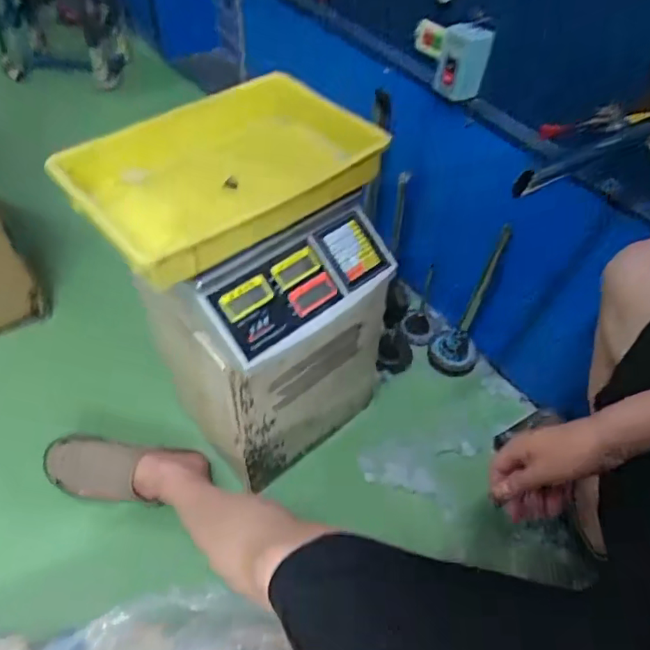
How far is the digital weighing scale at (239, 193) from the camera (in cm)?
68.3
